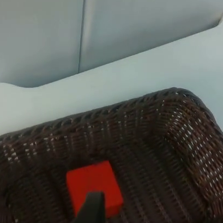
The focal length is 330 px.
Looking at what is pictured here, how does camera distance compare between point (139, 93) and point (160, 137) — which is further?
point (139, 93)

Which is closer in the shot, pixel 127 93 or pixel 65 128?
pixel 65 128

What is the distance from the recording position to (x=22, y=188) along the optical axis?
0.39m

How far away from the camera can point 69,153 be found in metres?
0.41

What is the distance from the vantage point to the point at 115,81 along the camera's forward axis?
0.50m

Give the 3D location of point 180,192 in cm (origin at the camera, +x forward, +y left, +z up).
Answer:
(41.5, -8.6, -10.1)

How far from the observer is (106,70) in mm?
512

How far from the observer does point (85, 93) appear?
485 mm

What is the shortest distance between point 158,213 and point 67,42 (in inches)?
10.27

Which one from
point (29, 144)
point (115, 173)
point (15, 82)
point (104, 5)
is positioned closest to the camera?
point (29, 144)

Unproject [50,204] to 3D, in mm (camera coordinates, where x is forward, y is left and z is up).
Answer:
(386, 70, -108)

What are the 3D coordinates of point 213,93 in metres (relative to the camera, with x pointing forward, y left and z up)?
(0.517, -0.157, 0.027)

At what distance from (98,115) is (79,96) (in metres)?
0.10

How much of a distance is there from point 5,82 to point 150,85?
0.21m

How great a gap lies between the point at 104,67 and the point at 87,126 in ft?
0.49

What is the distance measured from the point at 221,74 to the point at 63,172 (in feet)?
0.97

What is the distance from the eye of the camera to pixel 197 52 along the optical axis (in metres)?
0.55

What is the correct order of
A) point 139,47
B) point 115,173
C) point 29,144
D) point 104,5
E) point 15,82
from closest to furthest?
point 29,144
point 115,173
point 104,5
point 15,82
point 139,47

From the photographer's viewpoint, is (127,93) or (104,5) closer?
(104,5)

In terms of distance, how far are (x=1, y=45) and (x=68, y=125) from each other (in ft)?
0.45

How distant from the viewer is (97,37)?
0.50 meters

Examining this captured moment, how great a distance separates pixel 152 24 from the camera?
0.54 meters

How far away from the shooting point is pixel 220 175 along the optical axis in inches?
15.72
